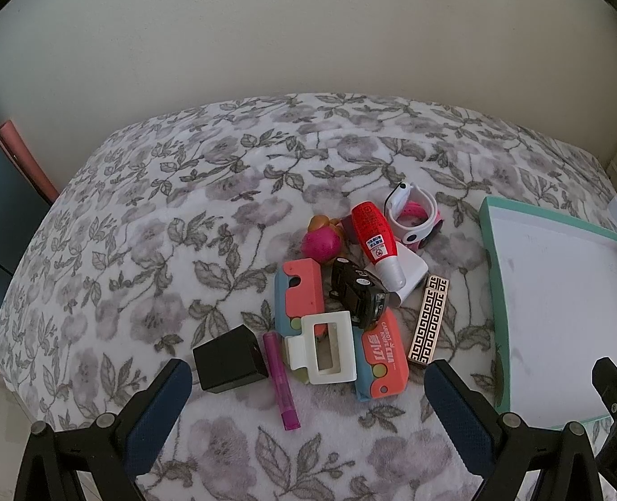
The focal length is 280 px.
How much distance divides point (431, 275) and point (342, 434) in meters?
0.15

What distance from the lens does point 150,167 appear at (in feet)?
1.42

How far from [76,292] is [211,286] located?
0.791 feet

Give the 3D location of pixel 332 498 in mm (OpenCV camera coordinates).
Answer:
(19, 183, 142)

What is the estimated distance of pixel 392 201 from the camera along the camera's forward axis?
0.780 ft

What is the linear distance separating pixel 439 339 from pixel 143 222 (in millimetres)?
379

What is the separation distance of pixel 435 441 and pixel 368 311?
0.392 ft

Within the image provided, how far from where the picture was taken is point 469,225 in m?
0.27

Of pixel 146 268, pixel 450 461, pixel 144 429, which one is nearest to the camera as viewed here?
pixel 144 429

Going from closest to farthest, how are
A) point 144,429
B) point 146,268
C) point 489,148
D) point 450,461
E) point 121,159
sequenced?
point 144,429
point 450,461
point 146,268
point 489,148
point 121,159

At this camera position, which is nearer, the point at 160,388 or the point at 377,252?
the point at 160,388

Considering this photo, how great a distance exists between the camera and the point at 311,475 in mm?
156

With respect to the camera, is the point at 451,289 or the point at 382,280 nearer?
the point at 382,280

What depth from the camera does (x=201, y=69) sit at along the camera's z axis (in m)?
0.50

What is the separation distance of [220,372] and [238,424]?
4.9 centimetres

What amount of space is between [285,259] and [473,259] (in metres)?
0.19

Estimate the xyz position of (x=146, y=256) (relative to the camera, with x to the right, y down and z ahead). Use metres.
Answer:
(-0.203, 0.003, 0.303)

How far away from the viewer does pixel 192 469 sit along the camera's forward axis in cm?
16.2

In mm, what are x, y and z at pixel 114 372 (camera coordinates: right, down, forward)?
(-210, 124, 221)

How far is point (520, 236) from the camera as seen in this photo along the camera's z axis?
0.24 metres

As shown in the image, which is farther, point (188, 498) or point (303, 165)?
point (303, 165)

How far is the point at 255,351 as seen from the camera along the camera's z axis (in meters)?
0.20

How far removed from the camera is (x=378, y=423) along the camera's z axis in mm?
175
